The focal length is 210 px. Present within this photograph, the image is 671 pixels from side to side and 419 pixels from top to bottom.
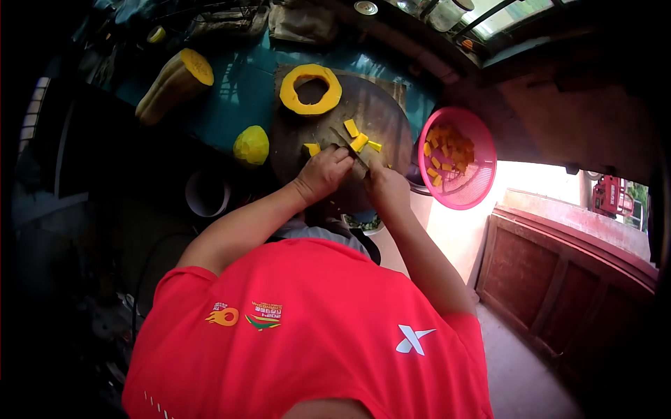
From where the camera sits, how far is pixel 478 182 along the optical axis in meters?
0.621

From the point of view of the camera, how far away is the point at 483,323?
1316 mm

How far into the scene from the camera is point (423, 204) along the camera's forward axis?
1271 mm

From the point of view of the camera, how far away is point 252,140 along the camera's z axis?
42.8 centimetres

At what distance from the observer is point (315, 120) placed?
45.7 cm

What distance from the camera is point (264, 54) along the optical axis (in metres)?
0.428

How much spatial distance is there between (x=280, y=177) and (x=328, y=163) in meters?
0.151

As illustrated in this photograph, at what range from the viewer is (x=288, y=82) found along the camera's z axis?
402 mm

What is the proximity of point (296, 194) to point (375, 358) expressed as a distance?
0.308 m

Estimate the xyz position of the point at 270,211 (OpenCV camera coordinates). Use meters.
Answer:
(-0.114, -0.004, 0.351)

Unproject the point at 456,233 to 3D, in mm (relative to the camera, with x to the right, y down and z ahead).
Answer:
(998, 167, 1590)

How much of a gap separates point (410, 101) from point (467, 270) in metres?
1.527

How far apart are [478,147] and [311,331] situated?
0.787 metres

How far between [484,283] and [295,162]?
1.804 m

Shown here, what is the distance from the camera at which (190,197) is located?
2.960 feet

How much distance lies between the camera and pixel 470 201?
2.008 ft

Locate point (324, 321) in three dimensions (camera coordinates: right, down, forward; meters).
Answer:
(-0.012, 0.101, 0.183)
